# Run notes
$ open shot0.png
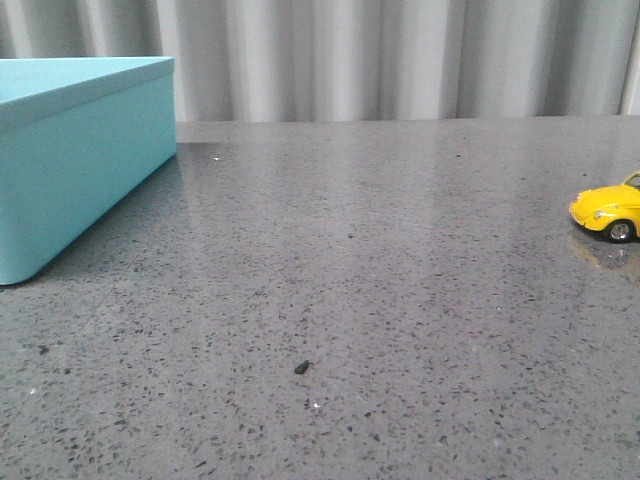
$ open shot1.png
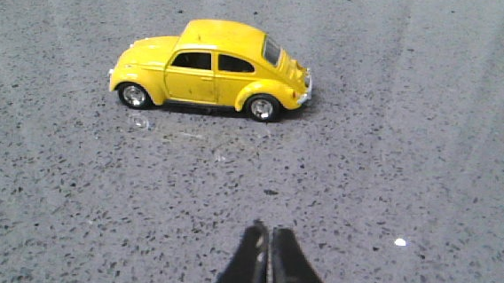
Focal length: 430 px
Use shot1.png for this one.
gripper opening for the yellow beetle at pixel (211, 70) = 1.9 inches
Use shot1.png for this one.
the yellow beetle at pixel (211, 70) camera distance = 8.7 inches
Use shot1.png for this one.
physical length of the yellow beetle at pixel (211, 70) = 4.2 inches
